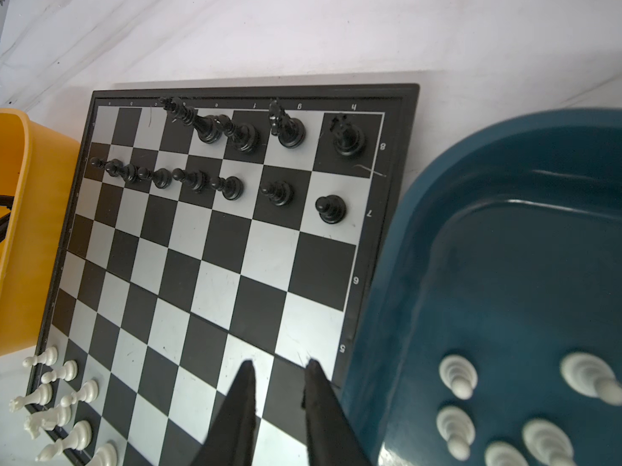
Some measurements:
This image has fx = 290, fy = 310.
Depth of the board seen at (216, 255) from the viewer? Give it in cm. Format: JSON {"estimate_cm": 19.7}
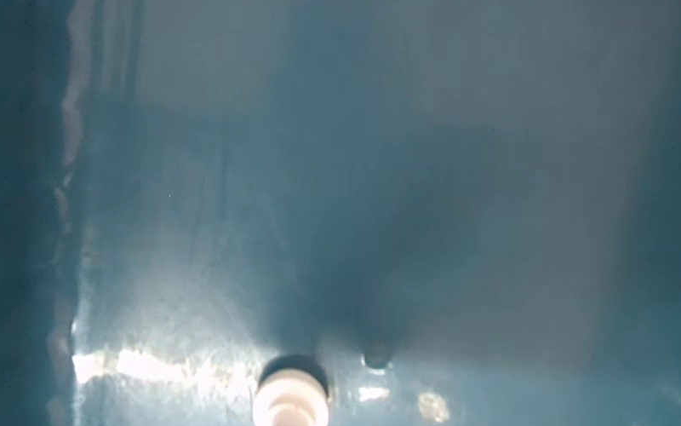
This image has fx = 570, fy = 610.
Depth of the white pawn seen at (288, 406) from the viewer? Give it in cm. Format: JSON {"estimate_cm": 11.5}
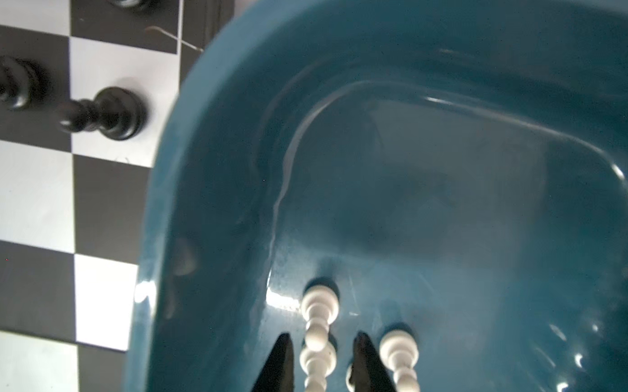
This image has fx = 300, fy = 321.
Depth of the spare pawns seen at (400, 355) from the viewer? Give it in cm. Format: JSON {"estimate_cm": 12.5}
